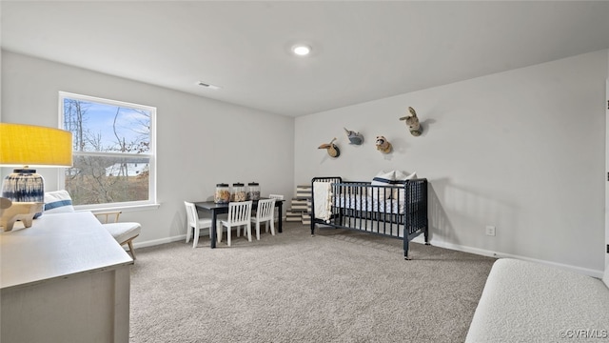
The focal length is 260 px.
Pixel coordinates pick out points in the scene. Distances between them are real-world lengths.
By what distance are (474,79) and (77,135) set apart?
15.8ft

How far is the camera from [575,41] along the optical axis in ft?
7.43

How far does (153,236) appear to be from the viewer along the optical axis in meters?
3.45

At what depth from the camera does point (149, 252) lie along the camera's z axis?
124 inches

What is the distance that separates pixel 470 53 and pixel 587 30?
31.4 inches

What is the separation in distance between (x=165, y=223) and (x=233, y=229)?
109cm

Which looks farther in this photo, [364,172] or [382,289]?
[364,172]

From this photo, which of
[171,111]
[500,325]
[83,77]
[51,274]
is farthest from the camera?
[171,111]

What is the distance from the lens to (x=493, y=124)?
3.04 m

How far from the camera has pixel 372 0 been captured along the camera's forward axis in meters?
1.74

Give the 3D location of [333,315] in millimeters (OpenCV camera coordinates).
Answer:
(204, 1013, 1799)

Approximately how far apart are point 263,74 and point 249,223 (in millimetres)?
2002

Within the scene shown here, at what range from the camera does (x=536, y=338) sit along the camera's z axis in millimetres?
863

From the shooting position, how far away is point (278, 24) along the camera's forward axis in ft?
6.60

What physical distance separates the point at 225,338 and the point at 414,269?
76.8 inches

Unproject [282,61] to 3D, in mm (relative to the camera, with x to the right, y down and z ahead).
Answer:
(-235, -1153, 2688)

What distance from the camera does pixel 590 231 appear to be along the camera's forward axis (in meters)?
2.50

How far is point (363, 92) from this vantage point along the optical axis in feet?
12.3

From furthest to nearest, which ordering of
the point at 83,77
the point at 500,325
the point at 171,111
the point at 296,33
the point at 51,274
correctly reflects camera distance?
the point at 171,111 → the point at 83,77 → the point at 296,33 → the point at 500,325 → the point at 51,274

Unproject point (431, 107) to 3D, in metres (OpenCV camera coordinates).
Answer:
(1.74, -0.88, 3.52)

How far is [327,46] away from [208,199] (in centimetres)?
291

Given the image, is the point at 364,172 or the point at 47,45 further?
the point at 364,172

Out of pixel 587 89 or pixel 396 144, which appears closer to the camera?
pixel 587 89
